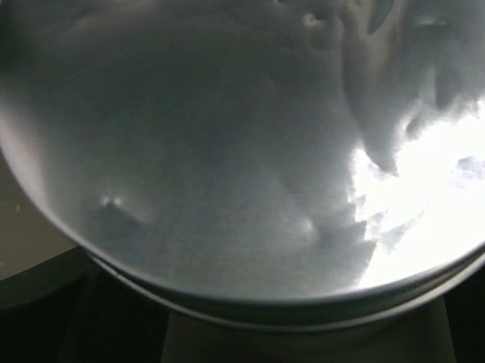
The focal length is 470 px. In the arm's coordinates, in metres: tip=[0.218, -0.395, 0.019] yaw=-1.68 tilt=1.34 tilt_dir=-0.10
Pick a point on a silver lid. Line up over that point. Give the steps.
Silver lid: at (289, 82)
Spot straight below the gripper: (307, 210)
Gap right in the picture: about 0.004 m
Gap up in the picture: about -0.014 m (measured in the arm's xy plane; from this camera angle, the point appears above the landing spot)
Picture right, in the arm's axes = (cos(yaw), sin(yaw)) = (cos(-1.68), sin(-1.68)) = (-0.109, -0.994)
Picture up, in the arm's axes = (-sin(yaw), cos(yaw)) = (0.994, -0.109)
Move = gap right * picture right + gap up * picture up = 0.004 * (-0.109, -0.994) + (-0.014) * (0.994, -0.109) = (-0.014, -0.002) m
Target = tip + move = (0.218, -0.395) + (-0.014, -0.002) = (0.204, -0.397) m
Distance to move = sqrt((-0.014)^2 + (-0.002)^2) = 0.014 m
Lined up already (within 0.02 m)? 0.014 < 0.02, so yes
